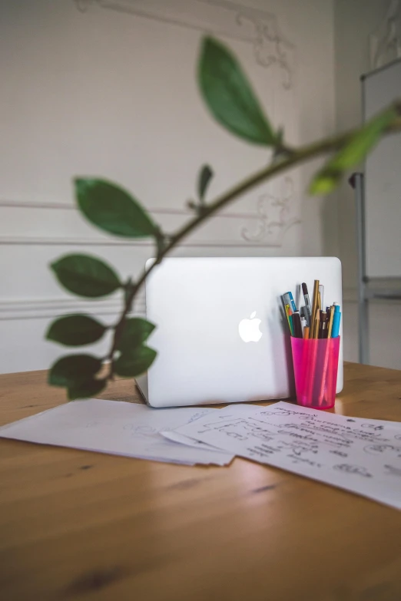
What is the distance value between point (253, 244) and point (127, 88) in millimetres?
1069

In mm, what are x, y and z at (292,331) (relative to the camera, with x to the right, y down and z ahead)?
(147, 49, 733)

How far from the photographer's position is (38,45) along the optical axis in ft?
6.88

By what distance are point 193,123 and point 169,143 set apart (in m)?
0.20

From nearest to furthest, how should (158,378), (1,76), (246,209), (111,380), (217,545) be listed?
1. (111,380)
2. (217,545)
3. (158,378)
4. (1,76)
5. (246,209)

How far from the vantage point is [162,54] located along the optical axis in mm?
2381

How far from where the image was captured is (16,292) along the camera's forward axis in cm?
212

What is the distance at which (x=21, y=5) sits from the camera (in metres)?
2.07

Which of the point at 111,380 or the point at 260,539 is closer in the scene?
the point at 111,380

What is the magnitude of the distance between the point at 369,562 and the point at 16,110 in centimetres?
224

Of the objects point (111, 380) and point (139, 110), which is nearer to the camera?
point (111, 380)

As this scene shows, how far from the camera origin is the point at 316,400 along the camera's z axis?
0.70m

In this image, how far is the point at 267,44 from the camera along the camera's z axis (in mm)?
2680

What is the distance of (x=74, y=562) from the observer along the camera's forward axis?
322 millimetres

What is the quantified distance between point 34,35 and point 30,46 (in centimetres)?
6

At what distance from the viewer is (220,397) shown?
2.43 feet

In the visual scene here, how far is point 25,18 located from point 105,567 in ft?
7.89

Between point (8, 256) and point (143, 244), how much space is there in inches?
26.0

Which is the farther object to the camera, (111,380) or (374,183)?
(374,183)

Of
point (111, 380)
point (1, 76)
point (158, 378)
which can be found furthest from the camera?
point (1, 76)

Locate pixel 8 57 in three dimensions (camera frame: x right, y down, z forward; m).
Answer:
(-0.85, -1.08, 2.04)

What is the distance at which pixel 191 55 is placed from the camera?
245cm

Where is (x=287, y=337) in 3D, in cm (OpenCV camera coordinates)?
(15, 6, 77)
